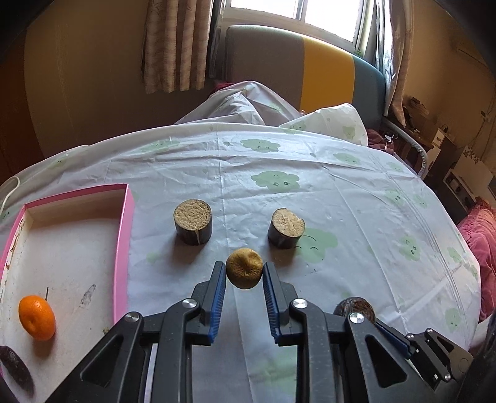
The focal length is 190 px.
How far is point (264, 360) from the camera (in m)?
0.111
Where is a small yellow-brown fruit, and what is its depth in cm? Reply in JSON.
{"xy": [244, 268], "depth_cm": 11.4}
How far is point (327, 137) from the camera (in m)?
0.394
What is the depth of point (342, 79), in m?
0.781
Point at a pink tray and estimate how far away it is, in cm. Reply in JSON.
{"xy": [124, 223], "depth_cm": 14.8}
